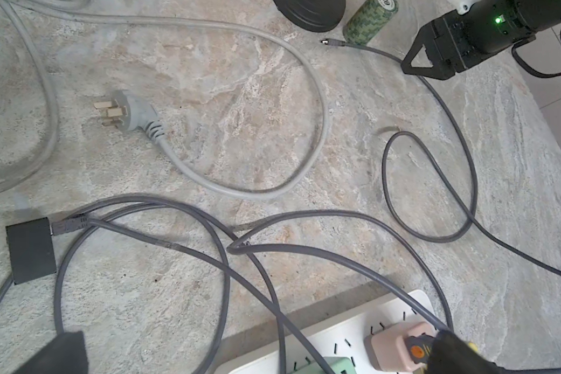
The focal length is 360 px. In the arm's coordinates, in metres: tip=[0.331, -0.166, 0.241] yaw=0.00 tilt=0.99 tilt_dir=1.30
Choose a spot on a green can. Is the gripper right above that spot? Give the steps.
Green can: at (373, 15)
Going straight down, the gripper lands at: (147, 336)
Offset right in the image ≈ 0.223 m
Offset up in the image ≈ 0.334 m
Image right, in the arm's axes = (cos(yaw), sin(yaw)) = (cos(0.00), sin(0.00)) = (1.000, 0.000)
Image up, in the arm's axes = (-sin(yaw), cos(yaw)) = (0.000, 1.000)
Move = offset right · image right + offset up · image up = 0.223 · (1.000, 0.000) + 0.334 · (0.000, 1.000) = (0.223, 0.334) m
Goal = tip + move = (0.331, -0.166) + (0.223, 0.334) = (0.554, 0.168) m
Distance to move = √(0.223² + 0.334²) = 0.402 m
Lined up (within 0.02 m)? 0.402 ≥ 0.02, so no
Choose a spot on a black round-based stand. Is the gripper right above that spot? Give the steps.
Black round-based stand: at (311, 6)
Going straight down, the gripper lands at: (147, 336)
Offset right in the image ≈ 0.157 m
Offset up in the image ≈ 0.357 m
Image right, in the arm's axes = (cos(yaw), sin(yaw)) = (cos(0.00), sin(0.00)) = (1.000, 0.000)
Image up, in the arm's axes = (-sin(yaw), cos(yaw)) = (0.000, 1.000)
Move = offset right · image right + offset up · image up = 0.157 · (1.000, 0.000) + 0.357 · (0.000, 1.000) = (0.157, 0.357) m
Goal = tip + move = (0.331, -0.166) + (0.157, 0.357) = (0.488, 0.191) m
Distance to move = √(0.157² + 0.357²) = 0.390 m
Lined up (within 0.02 m)? 0.390 ≥ 0.02, so no
